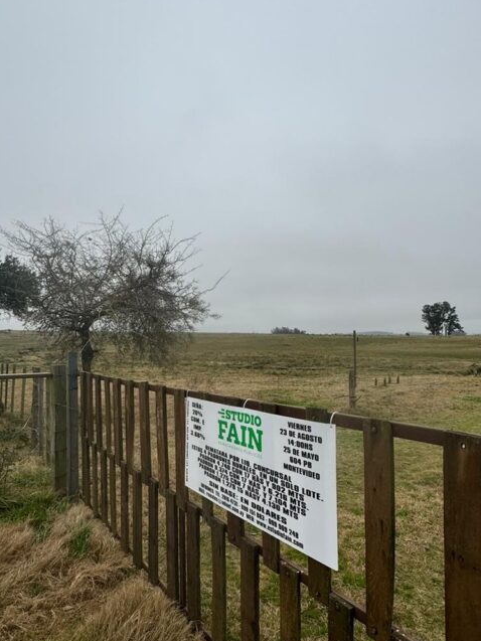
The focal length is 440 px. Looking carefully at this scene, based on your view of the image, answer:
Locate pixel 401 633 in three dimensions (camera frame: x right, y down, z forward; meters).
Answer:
(0.54, 1.05, 1.42)

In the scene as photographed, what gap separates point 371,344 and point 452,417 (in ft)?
138

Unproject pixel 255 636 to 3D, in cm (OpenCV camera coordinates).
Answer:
(7, 156, 208)

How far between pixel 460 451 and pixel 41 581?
3.19 metres

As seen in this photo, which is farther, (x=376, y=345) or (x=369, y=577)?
(x=376, y=345)

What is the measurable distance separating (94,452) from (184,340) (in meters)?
6.61

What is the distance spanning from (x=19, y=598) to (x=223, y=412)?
2097 millimetres

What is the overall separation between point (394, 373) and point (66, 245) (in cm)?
1865

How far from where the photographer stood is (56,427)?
184 inches

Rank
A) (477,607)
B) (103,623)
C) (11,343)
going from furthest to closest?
(11,343)
(103,623)
(477,607)

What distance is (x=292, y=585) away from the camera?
73.6 inches

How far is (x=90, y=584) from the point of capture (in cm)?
313

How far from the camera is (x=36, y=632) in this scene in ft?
8.67

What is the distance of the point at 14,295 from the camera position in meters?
12.2

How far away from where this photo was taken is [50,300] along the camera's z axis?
871 cm

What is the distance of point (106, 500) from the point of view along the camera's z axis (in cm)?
402

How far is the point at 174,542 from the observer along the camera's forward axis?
9.17 ft

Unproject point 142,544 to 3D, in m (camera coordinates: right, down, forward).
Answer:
(-0.77, 1.77, 3.34)

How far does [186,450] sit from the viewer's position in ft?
8.63

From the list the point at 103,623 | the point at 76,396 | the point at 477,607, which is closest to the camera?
the point at 477,607

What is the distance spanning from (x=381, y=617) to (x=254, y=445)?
2.82 feet

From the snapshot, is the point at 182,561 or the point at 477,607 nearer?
the point at 477,607

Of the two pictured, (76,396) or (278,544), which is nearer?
(278,544)
